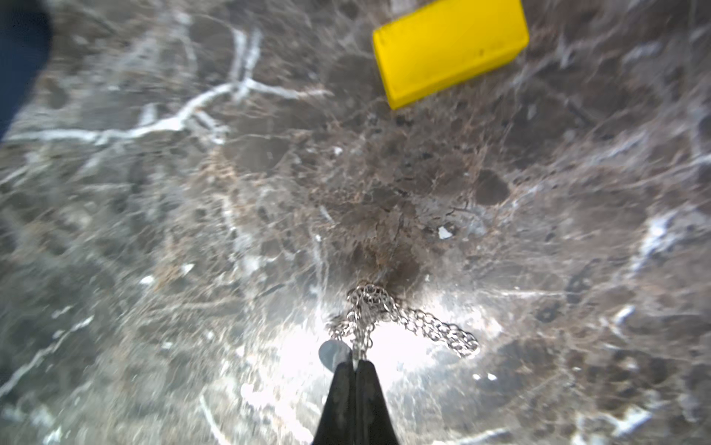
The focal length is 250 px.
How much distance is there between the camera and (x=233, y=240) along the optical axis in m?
0.143

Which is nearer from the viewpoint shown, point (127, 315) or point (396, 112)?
point (396, 112)

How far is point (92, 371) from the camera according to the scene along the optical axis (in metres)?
0.165

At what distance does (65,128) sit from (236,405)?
0.185 m

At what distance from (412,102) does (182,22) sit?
0.417 ft

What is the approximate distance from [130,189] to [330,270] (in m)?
0.126

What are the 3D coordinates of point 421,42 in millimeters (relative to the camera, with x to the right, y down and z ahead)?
(30, -75, 107)

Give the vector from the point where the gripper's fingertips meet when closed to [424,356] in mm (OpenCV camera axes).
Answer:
(39, 15, 43)

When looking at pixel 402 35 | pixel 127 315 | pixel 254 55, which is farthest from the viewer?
pixel 127 315

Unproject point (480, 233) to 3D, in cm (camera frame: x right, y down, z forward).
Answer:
(6.5, 0.2, 12.7)

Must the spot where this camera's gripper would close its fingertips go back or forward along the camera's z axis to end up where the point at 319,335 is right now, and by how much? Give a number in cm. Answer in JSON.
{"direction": "forward", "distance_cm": 4.8}

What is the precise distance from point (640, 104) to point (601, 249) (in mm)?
63

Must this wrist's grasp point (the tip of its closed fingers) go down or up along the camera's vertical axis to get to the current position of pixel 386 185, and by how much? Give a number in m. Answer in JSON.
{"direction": "up", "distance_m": 0.071}

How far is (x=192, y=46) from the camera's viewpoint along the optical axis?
5.20 inches

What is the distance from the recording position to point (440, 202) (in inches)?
5.00

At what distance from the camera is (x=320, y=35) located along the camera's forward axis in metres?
0.124

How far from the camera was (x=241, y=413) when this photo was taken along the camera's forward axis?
6.14 inches

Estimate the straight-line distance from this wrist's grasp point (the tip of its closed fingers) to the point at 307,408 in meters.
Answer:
0.079

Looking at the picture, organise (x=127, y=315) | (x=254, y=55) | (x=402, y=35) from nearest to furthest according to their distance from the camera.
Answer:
(x=402, y=35) → (x=254, y=55) → (x=127, y=315)

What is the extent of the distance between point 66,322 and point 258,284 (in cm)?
13.7

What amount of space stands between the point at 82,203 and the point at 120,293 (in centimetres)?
5.6

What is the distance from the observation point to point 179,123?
0.138 metres

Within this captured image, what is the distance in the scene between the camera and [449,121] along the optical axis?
12.2 cm

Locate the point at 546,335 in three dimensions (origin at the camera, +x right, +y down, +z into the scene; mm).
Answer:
(101, 51, 129)

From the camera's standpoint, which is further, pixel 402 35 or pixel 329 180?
pixel 329 180

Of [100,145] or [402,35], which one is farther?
[100,145]

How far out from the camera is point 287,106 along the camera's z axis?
13.0 centimetres
